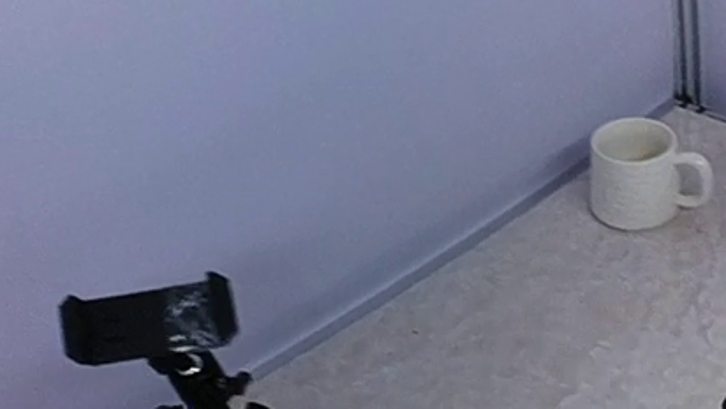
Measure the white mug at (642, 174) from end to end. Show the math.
Real size ≈ 12.5 cm
Opposite edges: (591, 174), (711, 174)
Apparent size = 711 - 591 = 120 px
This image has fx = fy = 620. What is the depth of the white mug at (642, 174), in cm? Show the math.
Distance from the camera = focal length × real size / apparent size = 620 × 12.5 / 120 = 64.6 cm
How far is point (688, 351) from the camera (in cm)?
48.3
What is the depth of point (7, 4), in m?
0.369
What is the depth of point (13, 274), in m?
0.418
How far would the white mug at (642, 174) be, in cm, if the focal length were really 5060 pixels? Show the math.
Distance from the camera = focal length × real size / apparent size = 5060 × 12.5 / 120 = 527.1 cm
